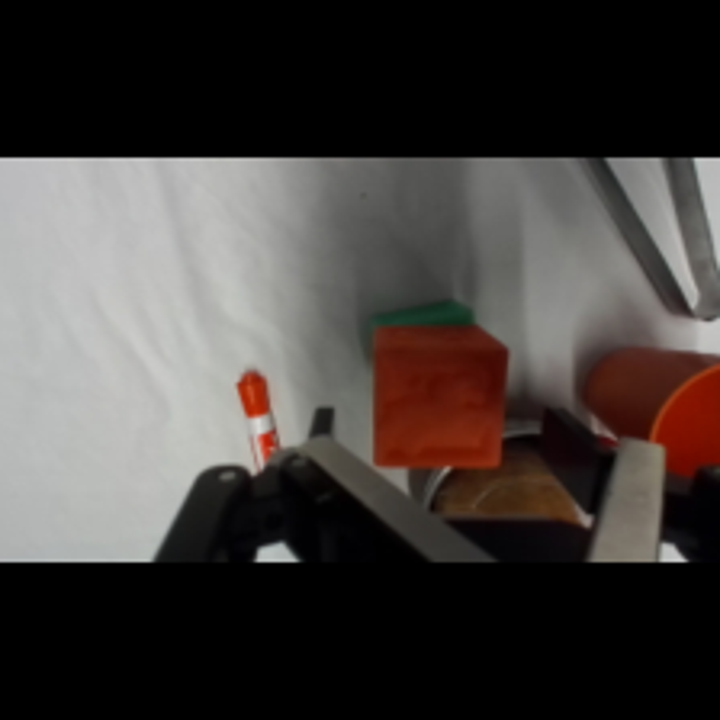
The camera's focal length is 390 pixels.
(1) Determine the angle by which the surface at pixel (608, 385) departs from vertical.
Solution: 6°.
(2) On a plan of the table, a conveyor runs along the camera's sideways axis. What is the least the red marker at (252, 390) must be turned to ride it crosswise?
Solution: 13°.
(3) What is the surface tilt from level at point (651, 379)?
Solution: 82°.
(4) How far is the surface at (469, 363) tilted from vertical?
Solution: 87°.
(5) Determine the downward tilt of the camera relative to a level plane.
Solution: 77°.
